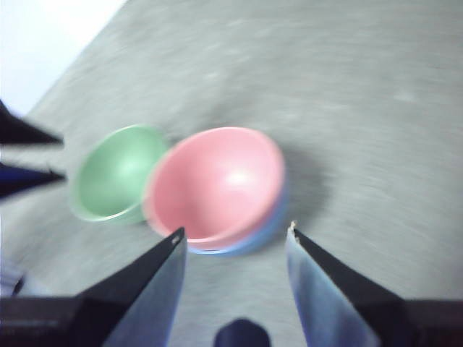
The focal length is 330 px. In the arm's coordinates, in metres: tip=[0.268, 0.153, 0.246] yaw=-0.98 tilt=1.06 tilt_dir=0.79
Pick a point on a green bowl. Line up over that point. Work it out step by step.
Green bowl: pixel (119, 172)
Where the gripper would land: (314, 344)
Gap right in the image ≈ -0.260 m
Gap up in the image ≈ 0.243 m
Image right, in the arm's axes = (cos(yaw), sin(yaw)) = (cos(-0.98), sin(-0.98)) = (0.557, -0.830)
Image up, in the arm's axes = (-sin(yaw), cos(yaw)) = (0.830, 0.557)
Move = gap right * image right + gap up * image up = -0.260 * (0.557, -0.830) + 0.243 * (0.830, 0.557) = (0.057, 0.351) m
Target = tip + move = (0.268, 0.153) + (0.057, 0.351) = (0.325, 0.504) m
Distance to move = sqrt(0.057^2 + 0.351^2) = 0.356 m
Lined up before the move (within 0.02 m)? 0.356 >= 0.02, so no
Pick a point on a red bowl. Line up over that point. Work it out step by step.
Red bowl: pixel (218, 183)
Where the gripper would land: (314, 344)
Gap right in the image ≈ -0.092 m
Gap up in the image ≈ 0.180 m
Image right, in the arm's axes = (cos(yaw), sin(yaw)) = (cos(-0.98), sin(-0.98)) = (0.557, -0.830)
Image up, in the arm's axes = (-sin(yaw), cos(yaw)) = (0.830, 0.557)
Move = gap right * image right + gap up * image up = -0.092 * (0.557, -0.830) + 0.180 * (0.830, 0.557) = (0.098, 0.177) m
Target = tip + move = (0.268, 0.153) + (0.098, 0.177) = (0.366, 0.330) m
Distance to move = sqrt(0.098^2 + 0.177^2) = 0.202 m
Lined up before the move (within 0.02 m)? 0.202 >= 0.02, so no
